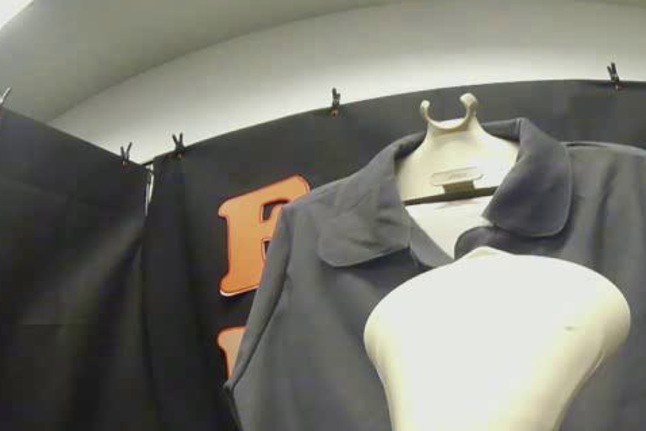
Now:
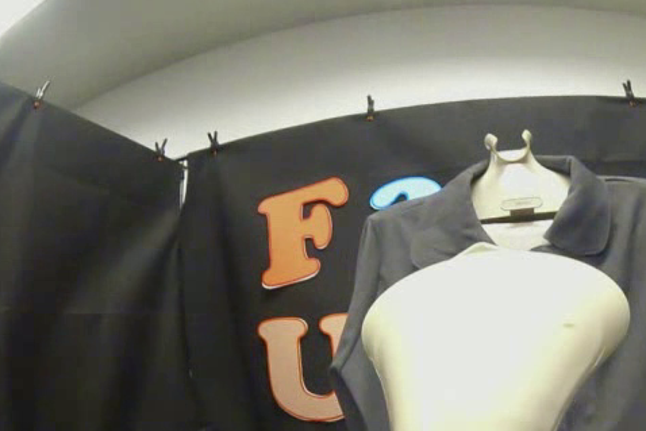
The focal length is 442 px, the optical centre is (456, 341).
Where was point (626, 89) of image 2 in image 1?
[610, 73]
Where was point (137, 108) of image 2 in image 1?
[112, 115]
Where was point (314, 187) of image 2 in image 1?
[275, 186]
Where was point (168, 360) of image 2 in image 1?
[130, 371]
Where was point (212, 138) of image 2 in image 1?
[177, 140]
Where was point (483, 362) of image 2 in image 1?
moved
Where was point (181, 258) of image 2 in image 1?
[145, 265]
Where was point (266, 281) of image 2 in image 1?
[224, 288]
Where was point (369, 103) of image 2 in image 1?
[335, 96]
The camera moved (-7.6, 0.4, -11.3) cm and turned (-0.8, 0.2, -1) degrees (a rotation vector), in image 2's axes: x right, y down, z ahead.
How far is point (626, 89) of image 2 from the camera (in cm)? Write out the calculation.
Same point in image 1: (610, 73)
Lens distortion: too large to triangulate
Depth by eye ≈ 113.7 cm
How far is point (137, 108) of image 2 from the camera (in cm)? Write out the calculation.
Same point in image 1: (112, 115)
Lens distortion: too large to triangulate
Depth by eye ≈ 172.8 cm
